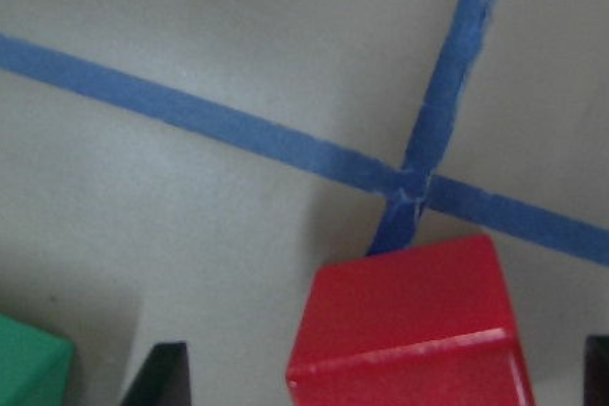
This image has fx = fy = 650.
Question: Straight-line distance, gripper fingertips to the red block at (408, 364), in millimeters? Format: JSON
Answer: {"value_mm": 31}

